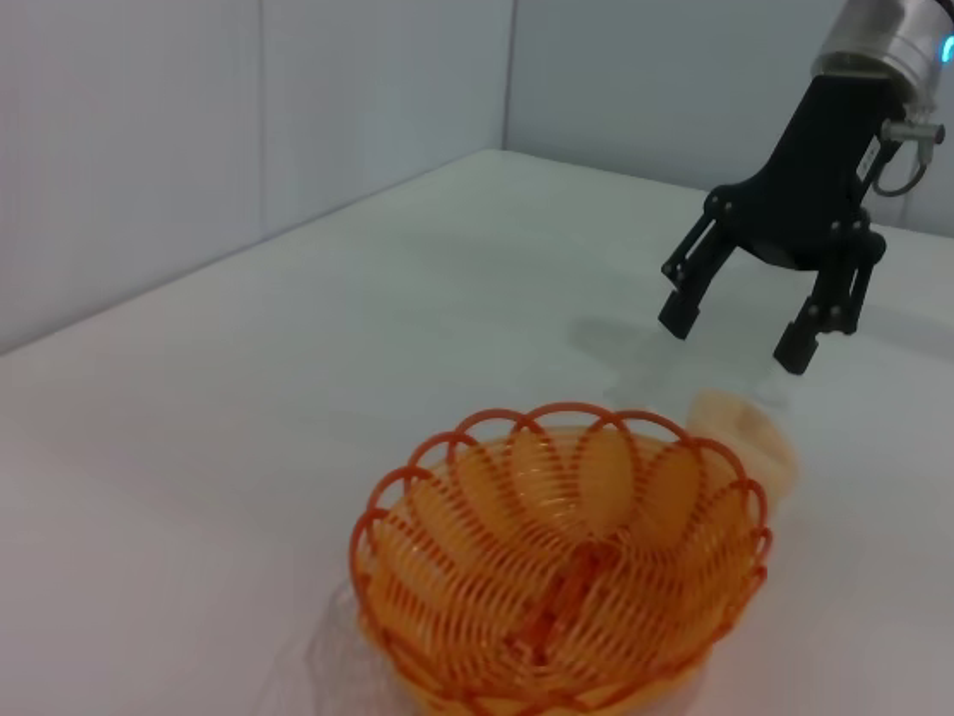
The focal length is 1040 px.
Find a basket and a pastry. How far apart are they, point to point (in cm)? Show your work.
Basket: at (389, 581), depth ≈ 33.3 cm
Pastry: at (749, 434), depth ≈ 44.4 cm
Difference across the image ≈ 14.1 cm
Depth difference = 44.4 - 33.3 = 11.1 cm
Straight-line distance = √(difference across the image² + depth difference²) = √(14.1² + 11.1²) = 17.9 cm
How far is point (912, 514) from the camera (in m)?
0.456
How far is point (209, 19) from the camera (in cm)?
57.4
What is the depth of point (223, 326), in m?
0.555
